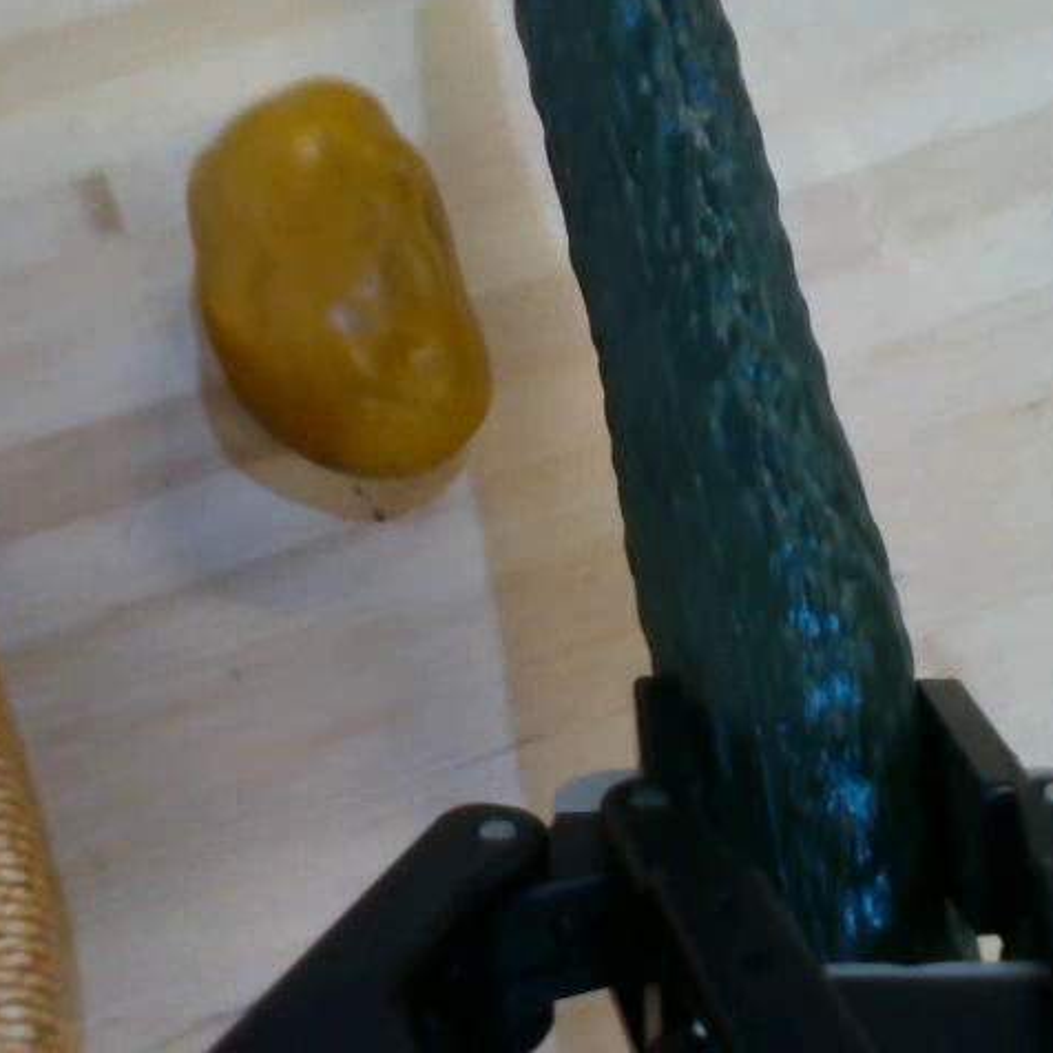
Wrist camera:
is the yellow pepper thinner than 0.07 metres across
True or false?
true
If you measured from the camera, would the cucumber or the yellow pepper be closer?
the cucumber
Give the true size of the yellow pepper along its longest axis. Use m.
around 0.089 metres
